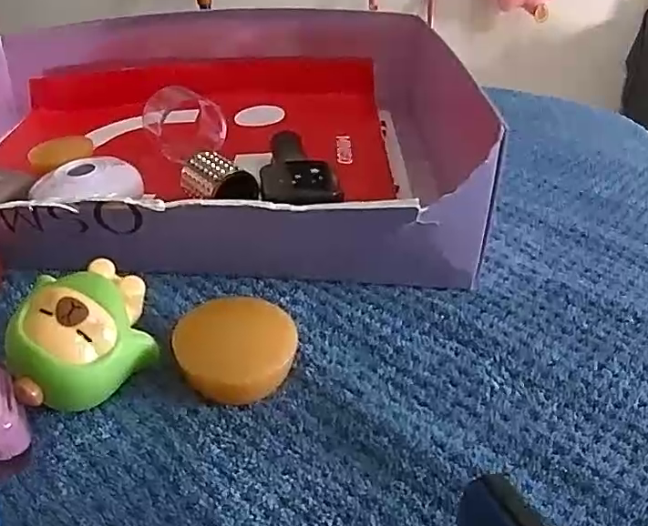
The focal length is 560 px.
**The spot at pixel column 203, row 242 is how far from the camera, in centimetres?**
20.2 centimetres

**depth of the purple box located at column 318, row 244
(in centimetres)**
20.3 centimetres

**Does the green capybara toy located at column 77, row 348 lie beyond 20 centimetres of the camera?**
No

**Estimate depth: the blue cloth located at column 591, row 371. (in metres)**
0.183 metres

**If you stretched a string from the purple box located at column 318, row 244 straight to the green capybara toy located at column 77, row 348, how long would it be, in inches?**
3.7 inches

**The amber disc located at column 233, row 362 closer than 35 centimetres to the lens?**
Yes

